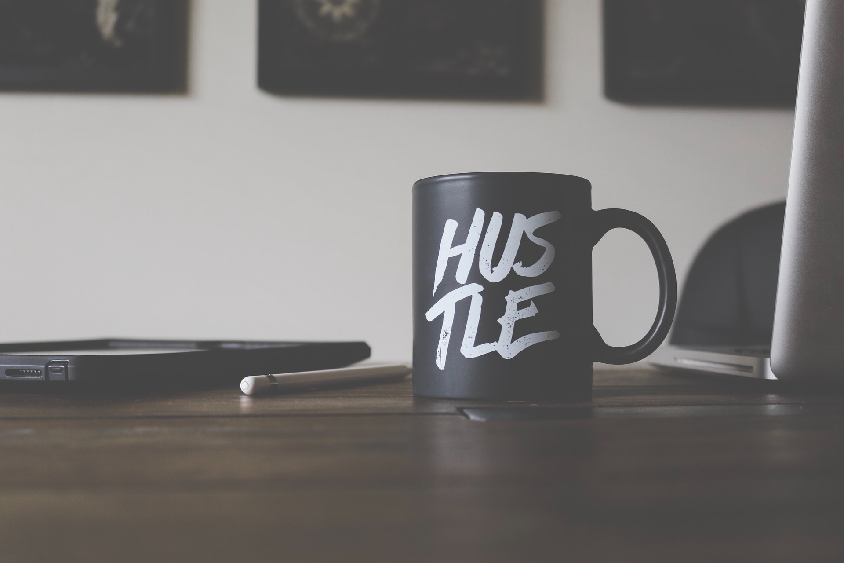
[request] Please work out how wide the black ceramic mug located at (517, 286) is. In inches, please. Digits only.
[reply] 4.6
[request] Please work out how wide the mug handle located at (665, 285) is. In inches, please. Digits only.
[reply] 1.6
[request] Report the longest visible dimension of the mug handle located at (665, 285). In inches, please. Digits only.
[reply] 2.6
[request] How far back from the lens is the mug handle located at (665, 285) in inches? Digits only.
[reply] 14.4
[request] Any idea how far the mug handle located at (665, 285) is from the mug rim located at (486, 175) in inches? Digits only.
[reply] 3.7
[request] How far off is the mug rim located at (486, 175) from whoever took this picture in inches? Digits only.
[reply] 14.0
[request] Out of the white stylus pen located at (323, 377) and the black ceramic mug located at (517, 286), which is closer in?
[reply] black ceramic mug
